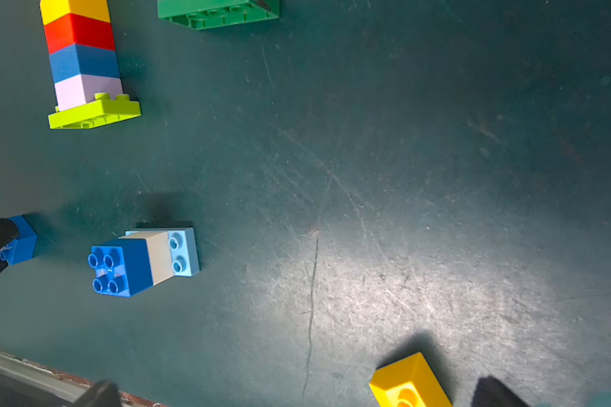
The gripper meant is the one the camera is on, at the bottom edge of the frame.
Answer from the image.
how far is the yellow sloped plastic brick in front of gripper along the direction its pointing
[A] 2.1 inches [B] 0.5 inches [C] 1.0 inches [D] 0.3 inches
[A]
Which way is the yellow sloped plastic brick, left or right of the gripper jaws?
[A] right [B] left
[A]
